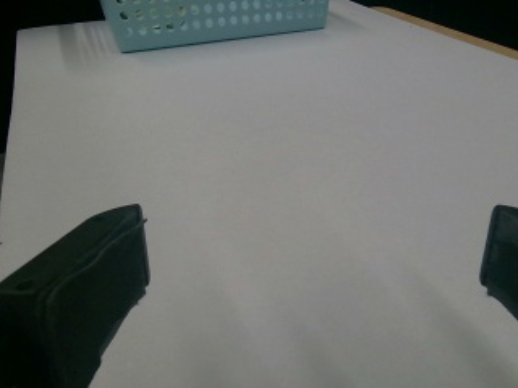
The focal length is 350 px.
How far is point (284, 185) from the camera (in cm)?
22.0
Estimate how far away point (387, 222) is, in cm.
19.7
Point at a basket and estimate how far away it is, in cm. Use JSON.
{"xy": [219, 21], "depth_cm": 41.3}
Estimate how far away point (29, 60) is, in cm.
37.0
